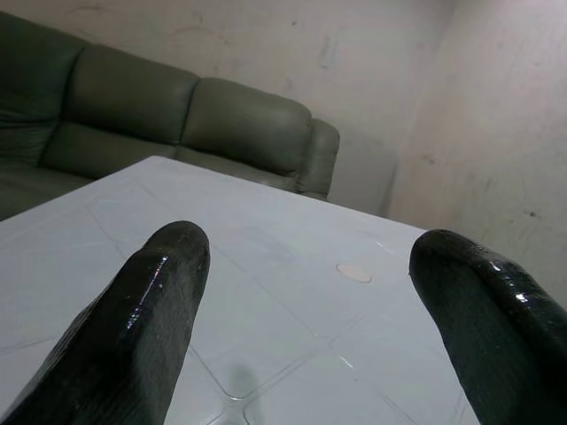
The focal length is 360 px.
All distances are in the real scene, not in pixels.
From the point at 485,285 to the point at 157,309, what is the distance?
6.2 centimetres

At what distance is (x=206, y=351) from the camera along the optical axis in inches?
10.42

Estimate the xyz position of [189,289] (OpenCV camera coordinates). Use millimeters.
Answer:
(-23, 17, 85)

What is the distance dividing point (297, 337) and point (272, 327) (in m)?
0.023

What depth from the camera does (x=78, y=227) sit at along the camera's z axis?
38.7cm

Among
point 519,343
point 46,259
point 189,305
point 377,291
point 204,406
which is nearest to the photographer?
point 519,343

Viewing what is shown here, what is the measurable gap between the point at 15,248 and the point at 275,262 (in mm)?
263

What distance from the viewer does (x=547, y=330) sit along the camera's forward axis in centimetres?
6.0

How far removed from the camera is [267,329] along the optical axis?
0.313 metres

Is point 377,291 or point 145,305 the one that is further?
point 377,291

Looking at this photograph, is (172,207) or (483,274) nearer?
(483,274)

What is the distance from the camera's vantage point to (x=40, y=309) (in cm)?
25.4

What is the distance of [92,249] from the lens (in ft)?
1.159

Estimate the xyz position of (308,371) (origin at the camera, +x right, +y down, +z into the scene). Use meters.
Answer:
(0.017, 0.120, 0.278)

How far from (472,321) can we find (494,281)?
0.034 ft

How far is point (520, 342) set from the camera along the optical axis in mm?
62

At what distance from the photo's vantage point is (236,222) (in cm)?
55.3

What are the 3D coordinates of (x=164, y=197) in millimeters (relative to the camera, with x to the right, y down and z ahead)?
(-191, -27, 571)

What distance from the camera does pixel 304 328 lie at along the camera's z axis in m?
0.334

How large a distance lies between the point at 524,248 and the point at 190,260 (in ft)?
3.655

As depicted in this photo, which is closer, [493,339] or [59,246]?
[493,339]

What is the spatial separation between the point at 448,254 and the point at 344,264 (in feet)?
1.449

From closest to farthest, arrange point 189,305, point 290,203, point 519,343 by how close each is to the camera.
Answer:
point 519,343
point 189,305
point 290,203
